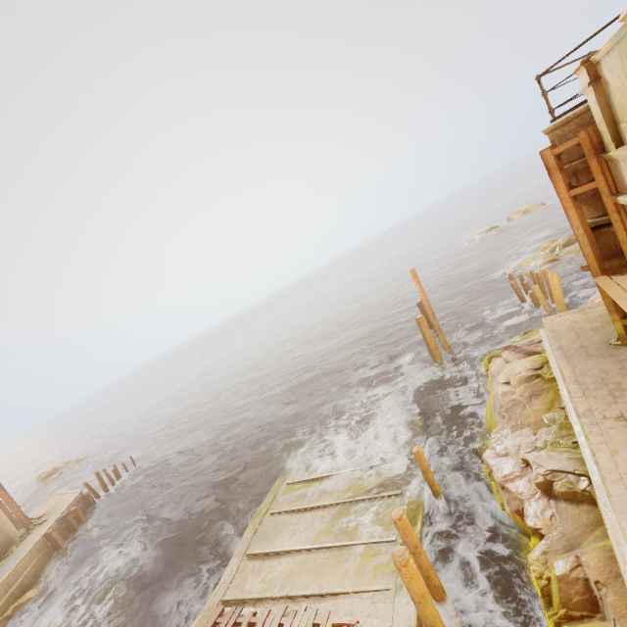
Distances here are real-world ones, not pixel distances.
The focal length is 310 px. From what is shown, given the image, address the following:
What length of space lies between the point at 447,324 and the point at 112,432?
205 ft

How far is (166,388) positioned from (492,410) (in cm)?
8201

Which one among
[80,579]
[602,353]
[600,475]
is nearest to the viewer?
[600,475]

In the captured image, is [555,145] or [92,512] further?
[92,512]

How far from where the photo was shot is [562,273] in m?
20.3

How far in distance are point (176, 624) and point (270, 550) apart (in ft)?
14.3

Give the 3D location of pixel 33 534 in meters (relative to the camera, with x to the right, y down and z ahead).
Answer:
(-18.05, 14.26, 20.23)

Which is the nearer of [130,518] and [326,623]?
[326,623]

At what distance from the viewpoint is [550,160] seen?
6473mm

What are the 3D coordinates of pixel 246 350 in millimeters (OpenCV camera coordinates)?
(-14583, 7983, 68125)

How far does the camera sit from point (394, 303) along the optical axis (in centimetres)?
3884

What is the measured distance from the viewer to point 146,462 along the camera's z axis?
100ft

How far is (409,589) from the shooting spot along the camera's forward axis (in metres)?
5.97

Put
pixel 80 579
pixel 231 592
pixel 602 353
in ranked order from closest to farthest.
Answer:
1. pixel 602 353
2. pixel 231 592
3. pixel 80 579

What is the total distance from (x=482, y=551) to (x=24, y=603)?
22.1 meters

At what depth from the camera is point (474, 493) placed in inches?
394

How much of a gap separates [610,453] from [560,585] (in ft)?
7.82

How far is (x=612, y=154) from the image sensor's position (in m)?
5.32

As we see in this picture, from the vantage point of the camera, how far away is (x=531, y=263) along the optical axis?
23734mm

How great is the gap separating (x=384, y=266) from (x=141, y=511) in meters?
70.3

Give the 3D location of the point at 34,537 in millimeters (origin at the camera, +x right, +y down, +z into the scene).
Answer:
(-17448, 14013, 19625)

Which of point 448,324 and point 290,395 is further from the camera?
point 290,395

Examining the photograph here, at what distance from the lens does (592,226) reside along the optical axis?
6.68 metres
